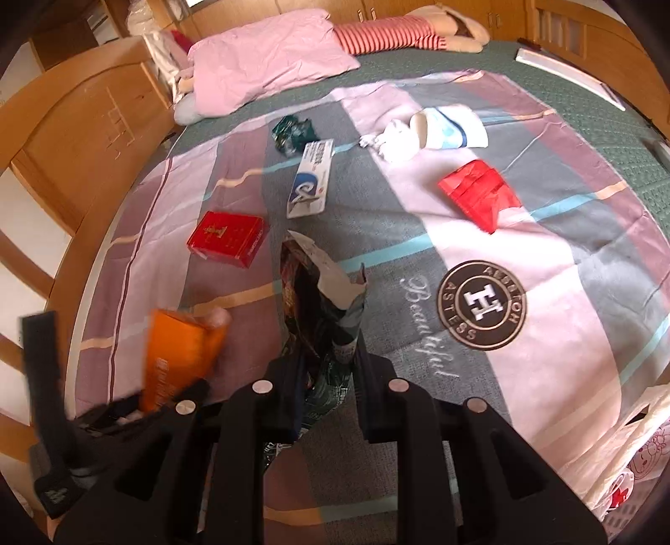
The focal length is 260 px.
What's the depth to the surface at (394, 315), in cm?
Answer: 20.1 cm.
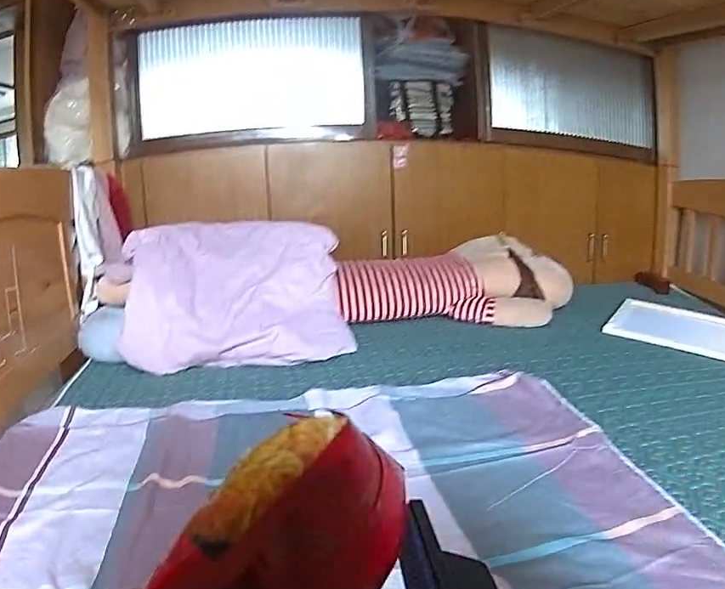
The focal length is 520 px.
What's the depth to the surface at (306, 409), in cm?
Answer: 82.9 cm.
